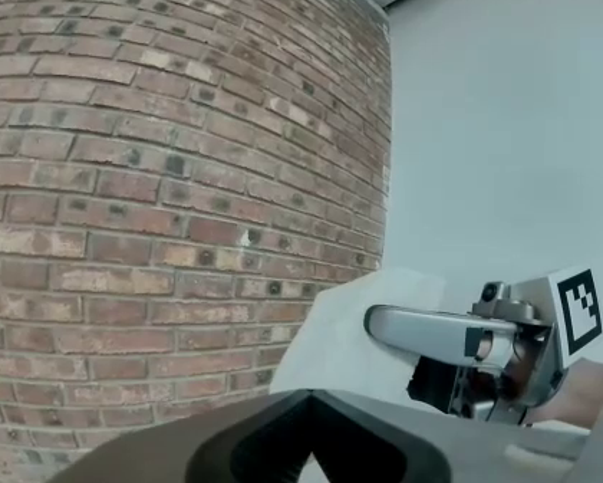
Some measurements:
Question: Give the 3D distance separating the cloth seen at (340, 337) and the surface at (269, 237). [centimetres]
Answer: Measured in 3D, the distance from the cloth seen at (340, 337) to the surface at (269, 237) is 39.9 centimetres.

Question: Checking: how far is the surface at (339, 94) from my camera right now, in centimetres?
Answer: From the viewpoint of this photo, the surface at (339, 94) is 68.0 centimetres away.

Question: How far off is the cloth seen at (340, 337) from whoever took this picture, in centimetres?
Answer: The depth of the cloth seen at (340, 337) is 14.7 centimetres.

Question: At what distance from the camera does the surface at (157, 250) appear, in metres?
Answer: The depth of the surface at (157, 250) is 0.381 metres.

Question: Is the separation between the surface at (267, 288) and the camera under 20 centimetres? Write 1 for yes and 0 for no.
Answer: 0

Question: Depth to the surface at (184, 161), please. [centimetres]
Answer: The distance between the lens and the surface at (184, 161) is 41.6 centimetres.

